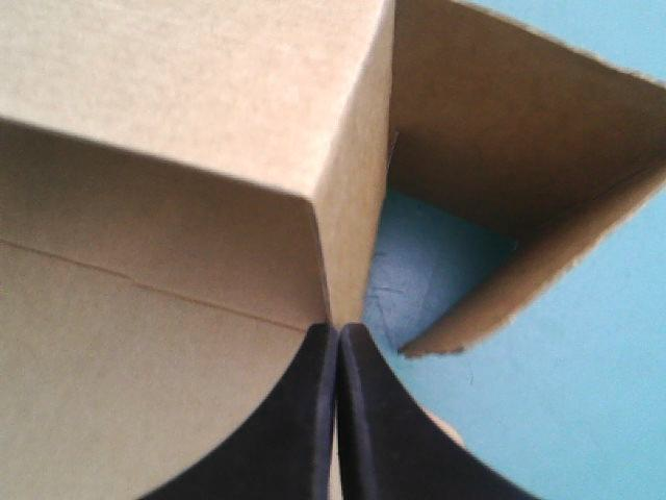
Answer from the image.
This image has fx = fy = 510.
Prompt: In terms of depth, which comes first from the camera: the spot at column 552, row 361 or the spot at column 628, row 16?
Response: spot at column 552, row 361

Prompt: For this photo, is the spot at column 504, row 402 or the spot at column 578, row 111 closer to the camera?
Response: spot at column 578, row 111

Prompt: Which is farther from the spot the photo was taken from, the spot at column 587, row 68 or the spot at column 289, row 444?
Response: spot at column 587, row 68

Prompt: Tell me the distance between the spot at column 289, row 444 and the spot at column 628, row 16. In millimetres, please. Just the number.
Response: 390

